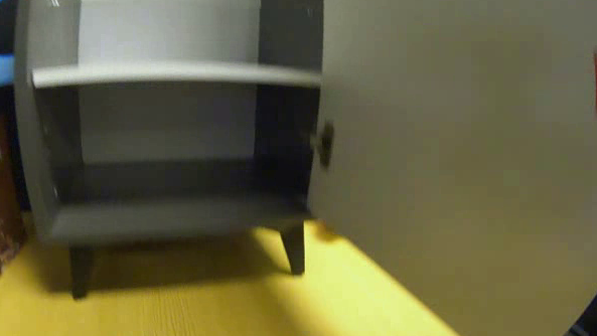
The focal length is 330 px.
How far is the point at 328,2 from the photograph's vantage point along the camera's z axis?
0.359 m

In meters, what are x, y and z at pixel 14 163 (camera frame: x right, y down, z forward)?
(-0.588, -0.030, 0.485)

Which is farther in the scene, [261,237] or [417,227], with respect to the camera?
[261,237]

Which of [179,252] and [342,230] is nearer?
[342,230]

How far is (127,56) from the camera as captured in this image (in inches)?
19.89

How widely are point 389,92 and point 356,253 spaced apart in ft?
1.257

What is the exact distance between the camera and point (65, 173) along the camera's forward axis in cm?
38.7

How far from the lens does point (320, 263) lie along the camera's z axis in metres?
0.536

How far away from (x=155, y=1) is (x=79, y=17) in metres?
0.150

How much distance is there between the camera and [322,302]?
434 millimetres

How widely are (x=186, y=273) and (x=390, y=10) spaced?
482 millimetres

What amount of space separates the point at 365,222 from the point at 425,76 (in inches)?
7.07

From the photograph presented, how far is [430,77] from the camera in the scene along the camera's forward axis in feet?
0.834

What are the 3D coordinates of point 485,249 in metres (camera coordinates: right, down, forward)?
(0.148, 0.063, 0.209)

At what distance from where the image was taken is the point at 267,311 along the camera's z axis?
0.400 m

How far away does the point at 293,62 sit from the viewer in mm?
490

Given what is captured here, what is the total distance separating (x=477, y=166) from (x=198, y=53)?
0.538 metres

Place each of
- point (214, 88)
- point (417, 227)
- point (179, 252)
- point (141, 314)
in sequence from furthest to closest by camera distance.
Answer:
point (214, 88), point (179, 252), point (141, 314), point (417, 227)

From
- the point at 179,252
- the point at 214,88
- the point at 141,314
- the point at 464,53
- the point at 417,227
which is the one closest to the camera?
the point at 464,53

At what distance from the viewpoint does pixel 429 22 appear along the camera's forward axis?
9.50 inches

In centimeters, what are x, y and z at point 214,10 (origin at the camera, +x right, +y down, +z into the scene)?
(-14.3, -36.4, 56.2)

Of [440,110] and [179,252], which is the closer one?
[440,110]

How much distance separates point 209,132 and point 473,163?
0.526 metres
